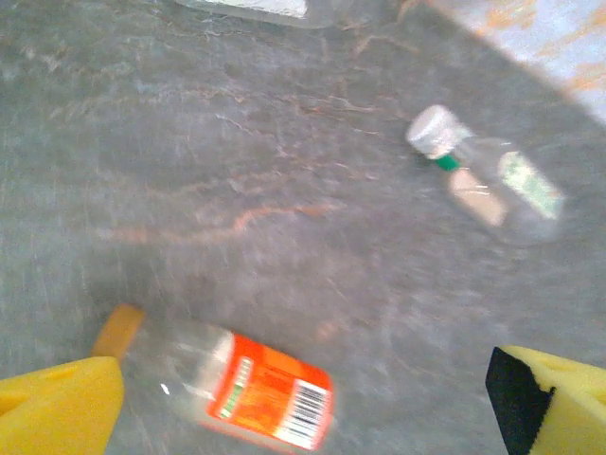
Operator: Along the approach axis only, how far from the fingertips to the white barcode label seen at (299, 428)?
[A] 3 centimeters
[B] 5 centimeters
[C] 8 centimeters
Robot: C
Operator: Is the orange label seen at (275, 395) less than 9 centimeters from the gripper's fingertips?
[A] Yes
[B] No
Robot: B
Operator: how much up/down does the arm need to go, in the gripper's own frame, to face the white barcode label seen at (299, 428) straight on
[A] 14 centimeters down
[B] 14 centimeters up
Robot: A
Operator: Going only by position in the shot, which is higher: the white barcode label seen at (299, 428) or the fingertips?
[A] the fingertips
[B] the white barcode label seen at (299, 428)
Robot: A
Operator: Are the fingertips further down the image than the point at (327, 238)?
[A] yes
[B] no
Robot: A
